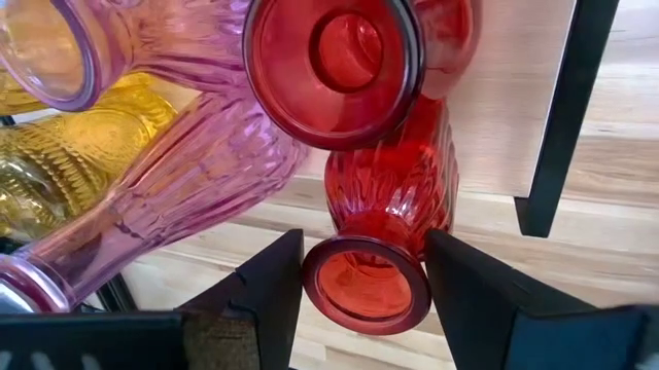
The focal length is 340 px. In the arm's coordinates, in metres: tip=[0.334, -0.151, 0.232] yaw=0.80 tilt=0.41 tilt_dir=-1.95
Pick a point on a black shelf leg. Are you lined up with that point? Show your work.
Black shelf leg: pixel (561, 121)
Going straight down, the gripper lands at: (368, 242)
Error right in the image ≈ 0.056 m
Error up in the image ≈ 0.029 m
Image right, in the arm's axes = (cos(yaw), sin(yaw)) = (cos(0.80), sin(0.80)) = (0.697, 0.717)
Image up, in the arm's axes = (-sin(yaw), cos(yaw)) = (-0.717, 0.697)
Move = error right × image right + error up × image up = 0.056 × (0.697, 0.717) + 0.029 × (-0.717, 0.697) = (0.018, 0.060) m
New position = tip + move = (0.334, -0.151) + (0.018, 0.060) = (0.352, -0.091) m
Distance to move = √(0.018² + 0.060²) = 0.063 m
Lined up (within 0.02 m)? 0.063 ≥ 0.02, so no
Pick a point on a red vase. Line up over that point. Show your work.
Red vase: pixel (389, 180)
Going straight down, the gripper lands at: (368, 242)
Error right in the image ≈ 0.003 m
Error up in the image ≈ 0.020 m
Image right, in the arm's axes = (cos(yaw), sin(yaw)) = (cos(0.80), sin(0.80)) = (0.697, 0.717)
Image up, in the arm's axes = (-sin(yaw), cos(yaw)) = (-0.717, 0.697)
Move = error right × image right + error up × image up = 0.003 × (0.697, 0.717) + 0.020 × (-0.717, 0.697) = (-0.012, 0.016) m
New position = tip + move = (0.334, -0.151) + (-0.012, 0.016) = (0.322, -0.135) m
Distance to move = √((-0.012)² + 0.016²) = 0.02000 m
Already lined up (within 0.02 m)? 0.02000 ≥ 0.02, so no
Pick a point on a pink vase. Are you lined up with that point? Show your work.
Pink vase: pixel (216, 164)
Going straight down, the gripper lands at: (368, 242)
Error right in the image ≈ -0.078 m
Error up in the image ≈ 0.005 m
Image right, in the arm's axes = (cos(yaw), sin(yaw)) = (cos(0.80), sin(0.80)) = (0.697, 0.717)
Image up, in the arm's axes = (-sin(yaw), cos(yaw)) = (-0.717, 0.697)
Move = error right × image right + error up × image up = -0.078 × (0.697, 0.717) + 0.005 × (-0.717, 0.697) = (-0.058, -0.052) m
New position = tip + move = (0.334, -0.151) + (-0.058, -0.052) = (0.276, -0.203) m
Distance to move = √((-0.058)² + (-0.052)²) = 0.078 m
Lined up (within 0.02 m)? 0.078 ≥ 0.02, so no
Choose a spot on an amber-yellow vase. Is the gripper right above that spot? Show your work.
Amber-yellow vase: pixel (67, 152)
Going straight down, the gripper lands at: (368, 242)
Error right in the image ≈ -0.178 m
Error up in the image ≈ -0.004 m
Image right, in the arm's axes = (cos(yaw), sin(yaw)) = (cos(0.80), sin(0.80)) = (0.697, 0.717)
Image up, in the arm's axes = (-sin(yaw), cos(yaw)) = (-0.717, 0.697)
Move = error right × image right + error up × image up = -0.178 × (0.697, 0.717) + (-0.004) × (-0.717, 0.697) = (-0.121, -0.130) m
New position = tip + move = (0.334, -0.151) + (-0.121, -0.130) = (0.213, -0.281) m
Distance to move = √((-0.121)² + (-0.130)²) = 0.178 m
Lined up (within 0.02 m)? 0.178 ≥ 0.02, so no
